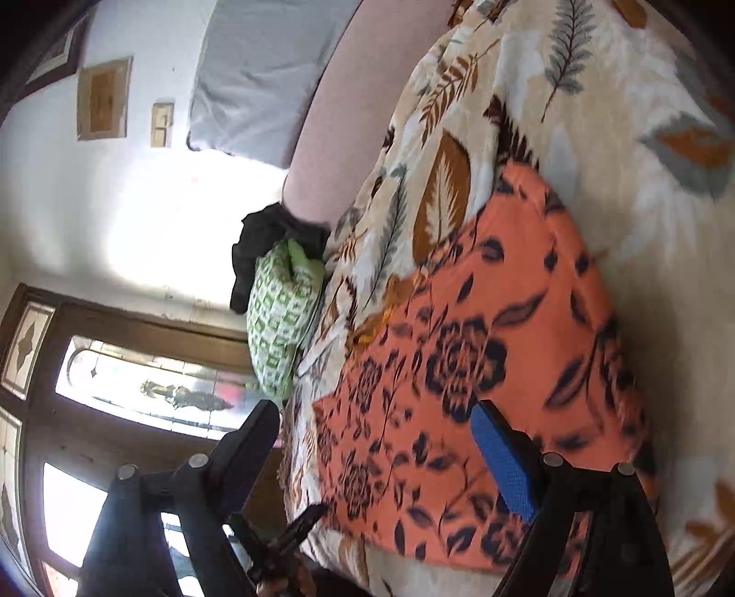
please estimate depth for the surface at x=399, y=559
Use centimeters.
21.7

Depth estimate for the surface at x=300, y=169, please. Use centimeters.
56.9

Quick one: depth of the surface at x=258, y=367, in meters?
0.809

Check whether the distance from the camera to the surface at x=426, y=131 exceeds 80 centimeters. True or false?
False

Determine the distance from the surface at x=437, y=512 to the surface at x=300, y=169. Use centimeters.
67.0

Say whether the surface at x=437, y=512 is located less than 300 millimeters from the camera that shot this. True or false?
True

